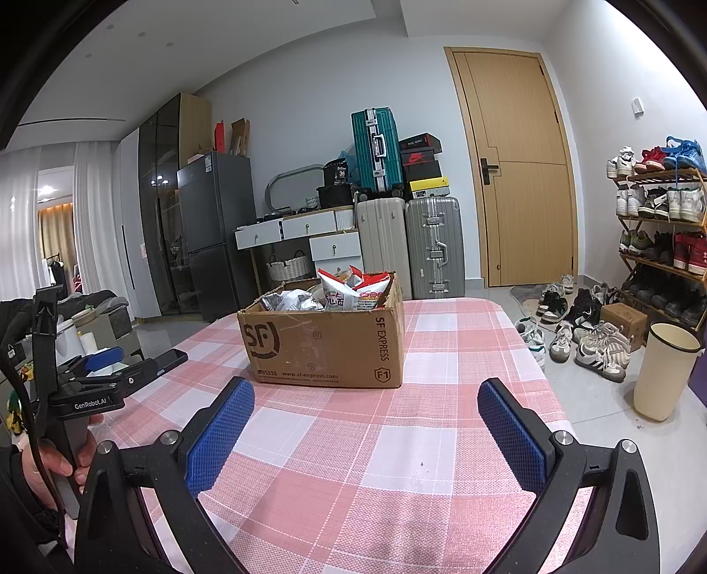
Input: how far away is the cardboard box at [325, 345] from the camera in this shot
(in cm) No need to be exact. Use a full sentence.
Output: The cardboard box at [325, 345] lies at roughly 30 cm from the camera.
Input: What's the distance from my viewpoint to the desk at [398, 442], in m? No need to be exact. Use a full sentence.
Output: The camera sees the desk at [398, 442] at a depth of 0.22 m.
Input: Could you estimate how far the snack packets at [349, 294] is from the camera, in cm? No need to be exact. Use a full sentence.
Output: The snack packets at [349, 294] lies at roughly 28 cm from the camera.
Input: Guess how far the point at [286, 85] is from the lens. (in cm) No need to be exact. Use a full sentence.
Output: The estimated depth of the point at [286, 85] from the camera is 185 cm.
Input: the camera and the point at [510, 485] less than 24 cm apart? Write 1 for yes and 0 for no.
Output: 1
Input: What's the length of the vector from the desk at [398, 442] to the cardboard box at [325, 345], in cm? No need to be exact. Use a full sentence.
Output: The real-world distance between the desk at [398, 442] and the cardboard box at [325, 345] is approximately 13 cm.
